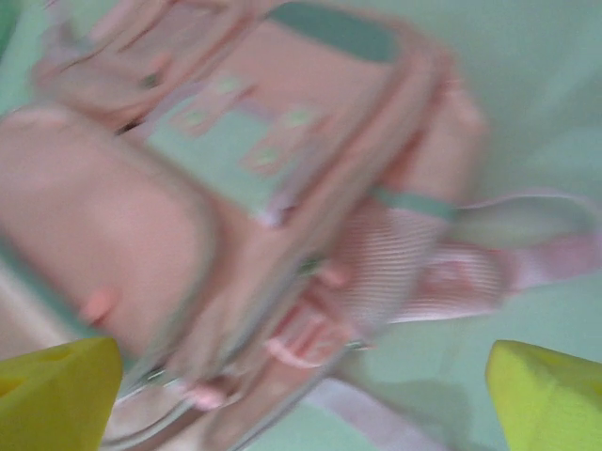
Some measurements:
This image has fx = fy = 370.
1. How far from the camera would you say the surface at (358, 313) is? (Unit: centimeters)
About 21.4 cm.
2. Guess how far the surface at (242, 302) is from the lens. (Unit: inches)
Maybe 8.1 in.
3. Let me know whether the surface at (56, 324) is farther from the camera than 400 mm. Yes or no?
No.
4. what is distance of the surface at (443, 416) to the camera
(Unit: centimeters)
Around 23.9 cm.
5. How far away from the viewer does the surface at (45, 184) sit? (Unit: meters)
0.241 m.
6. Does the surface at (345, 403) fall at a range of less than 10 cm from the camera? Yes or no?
No.
